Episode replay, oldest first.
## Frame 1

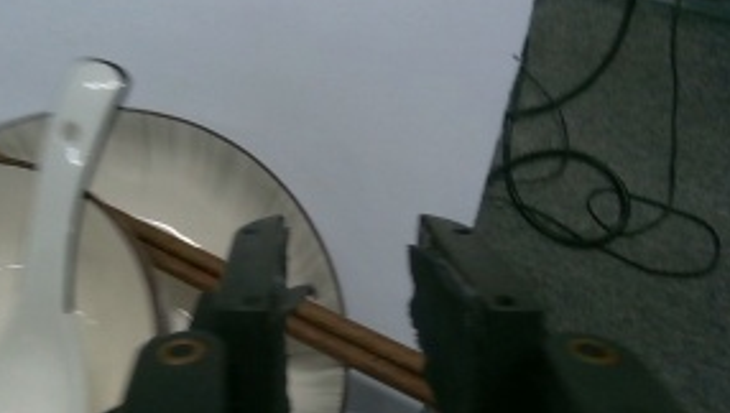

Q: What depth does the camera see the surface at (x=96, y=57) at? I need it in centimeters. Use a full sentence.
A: From the viewpoint of this photo, the surface at (x=96, y=57) is 25.0 cm away.
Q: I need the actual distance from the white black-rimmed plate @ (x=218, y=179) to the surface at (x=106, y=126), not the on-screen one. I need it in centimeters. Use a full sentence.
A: A string stretched from the white black-rimmed plate @ (x=218, y=179) to the surface at (x=106, y=126) would measure 6.8 cm.
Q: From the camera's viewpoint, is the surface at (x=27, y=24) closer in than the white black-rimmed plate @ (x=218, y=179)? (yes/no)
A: no
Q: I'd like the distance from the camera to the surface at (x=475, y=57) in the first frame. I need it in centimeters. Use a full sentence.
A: The camera is separated from the surface at (x=475, y=57) in the first frame by 27.0 cm.
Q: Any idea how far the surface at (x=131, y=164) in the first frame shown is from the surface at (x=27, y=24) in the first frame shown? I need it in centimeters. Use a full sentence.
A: distance from the surface at (x=131, y=164) in the first frame shown to the surface at (x=27, y=24) in the first frame shown is roughly 10.7 cm
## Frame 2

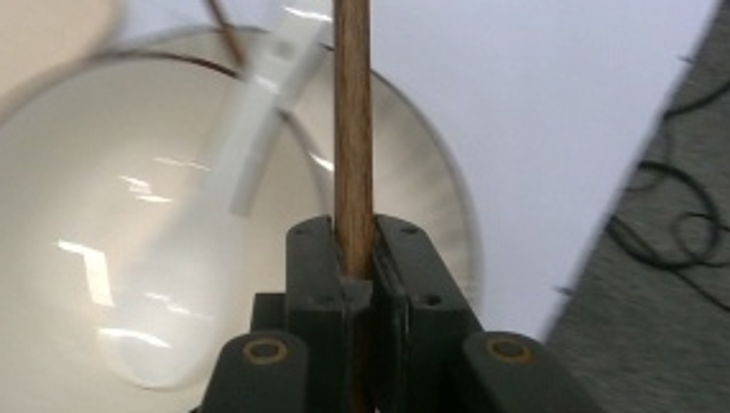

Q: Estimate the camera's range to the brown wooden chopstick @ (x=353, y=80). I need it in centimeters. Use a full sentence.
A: In camera coordinates, the brown wooden chopstick @ (x=353, y=80) has a depth of 10.2 cm.
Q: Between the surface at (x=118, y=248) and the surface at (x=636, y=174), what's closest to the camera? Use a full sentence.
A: Between the surface at (x=636, y=174) and the surface at (x=118, y=248), the nearer to the camera turns out to be the surface at (x=118, y=248).
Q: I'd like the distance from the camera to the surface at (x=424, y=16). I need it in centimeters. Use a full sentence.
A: The surface at (x=424, y=16) lies at roughly 26.7 cm from the camera.
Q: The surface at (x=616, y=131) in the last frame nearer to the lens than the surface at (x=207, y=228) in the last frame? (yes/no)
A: no
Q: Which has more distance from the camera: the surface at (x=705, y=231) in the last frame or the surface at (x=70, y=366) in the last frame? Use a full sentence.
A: Of the surface at (x=70, y=366) in the last frame and the surface at (x=705, y=231) in the last frame, the one farther from the camera is the surface at (x=705, y=231) in the last frame.
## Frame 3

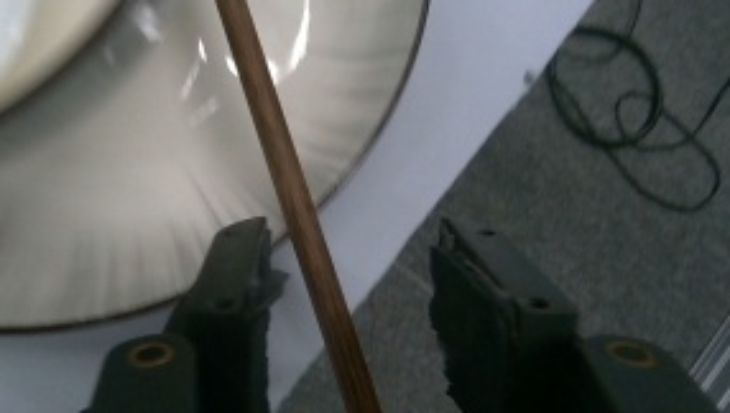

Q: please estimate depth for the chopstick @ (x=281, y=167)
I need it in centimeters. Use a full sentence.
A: The chopstick @ (x=281, y=167) appears at a camera distance of 9.6 cm.
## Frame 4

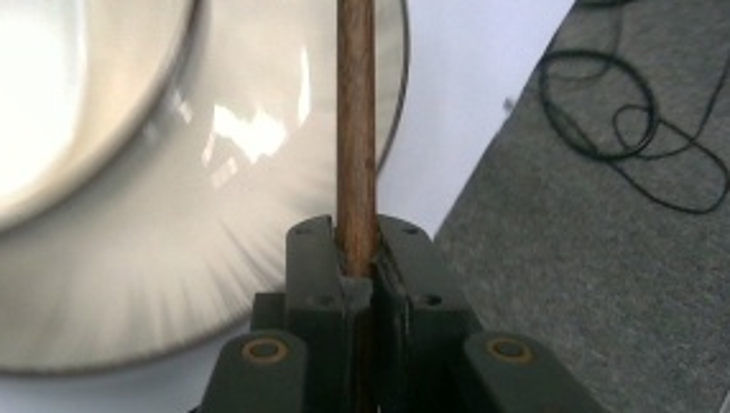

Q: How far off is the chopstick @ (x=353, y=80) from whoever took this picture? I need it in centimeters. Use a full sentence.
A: Seen from the camera, the chopstick @ (x=353, y=80) lies at a depth of 10.3 cm.
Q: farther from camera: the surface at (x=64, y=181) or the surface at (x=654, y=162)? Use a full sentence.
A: Between the surface at (x=64, y=181) and the surface at (x=654, y=162), the more distant from the lens is the surface at (x=654, y=162).
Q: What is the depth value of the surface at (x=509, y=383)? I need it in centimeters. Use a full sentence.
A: The surface at (x=509, y=383) has a depth from the camera of 6.6 cm.
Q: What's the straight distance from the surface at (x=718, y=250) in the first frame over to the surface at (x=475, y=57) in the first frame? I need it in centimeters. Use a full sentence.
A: The surface at (x=475, y=57) in the first frame lies at a distance from the surface at (x=718, y=250) in the first frame of about 89.5 cm.
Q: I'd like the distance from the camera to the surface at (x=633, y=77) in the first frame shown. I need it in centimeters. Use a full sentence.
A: The range from the camera to the surface at (x=633, y=77) in the first frame shown is 109.9 cm.
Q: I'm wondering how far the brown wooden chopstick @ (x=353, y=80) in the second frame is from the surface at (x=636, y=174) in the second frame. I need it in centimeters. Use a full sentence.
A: The estimated distance from the brown wooden chopstick @ (x=353, y=80) in the second frame to the surface at (x=636, y=174) in the second frame is 98.6 cm.
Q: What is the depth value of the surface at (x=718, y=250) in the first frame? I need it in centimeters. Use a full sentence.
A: The surface at (x=718, y=250) in the first frame is at a depth of 97.7 cm.
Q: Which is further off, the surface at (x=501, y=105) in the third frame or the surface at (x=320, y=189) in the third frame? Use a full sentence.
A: Of the surface at (x=501, y=105) in the third frame and the surface at (x=320, y=189) in the third frame, the one with the larger depth is the surface at (x=501, y=105) in the third frame.
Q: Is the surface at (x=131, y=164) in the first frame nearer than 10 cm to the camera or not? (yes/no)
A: no
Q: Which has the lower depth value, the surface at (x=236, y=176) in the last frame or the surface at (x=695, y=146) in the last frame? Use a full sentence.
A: Of the surface at (x=236, y=176) in the last frame and the surface at (x=695, y=146) in the last frame, the camera is closer to the surface at (x=236, y=176) in the last frame.
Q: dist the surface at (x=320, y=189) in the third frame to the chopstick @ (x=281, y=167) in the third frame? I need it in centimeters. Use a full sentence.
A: The vector from the surface at (x=320, y=189) in the third frame to the chopstick @ (x=281, y=167) in the third frame has a length of 3.6 cm.
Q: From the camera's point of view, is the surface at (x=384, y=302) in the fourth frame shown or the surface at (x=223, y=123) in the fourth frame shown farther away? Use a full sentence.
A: Seen from the camera, of the surface at (x=223, y=123) in the fourth frame shown and the surface at (x=384, y=302) in the fourth frame shown the further one is the surface at (x=223, y=123) in the fourth frame shown.
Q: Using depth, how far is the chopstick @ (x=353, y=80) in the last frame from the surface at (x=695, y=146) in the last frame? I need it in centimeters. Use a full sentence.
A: The real-world distance between the chopstick @ (x=353, y=80) in the last frame and the surface at (x=695, y=146) in the last frame is approximately 102.2 cm.
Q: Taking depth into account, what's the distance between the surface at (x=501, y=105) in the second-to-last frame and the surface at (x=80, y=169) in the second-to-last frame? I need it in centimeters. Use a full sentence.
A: The surface at (x=501, y=105) in the second-to-last frame and the surface at (x=80, y=169) in the second-to-last frame sit about 12.0 cm from each other.
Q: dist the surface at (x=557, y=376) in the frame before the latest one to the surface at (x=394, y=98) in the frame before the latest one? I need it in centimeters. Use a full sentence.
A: The straight-line distance between the surface at (x=557, y=376) in the frame before the latest one and the surface at (x=394, y=98) in the frame before the latest one is 7.6 cm.
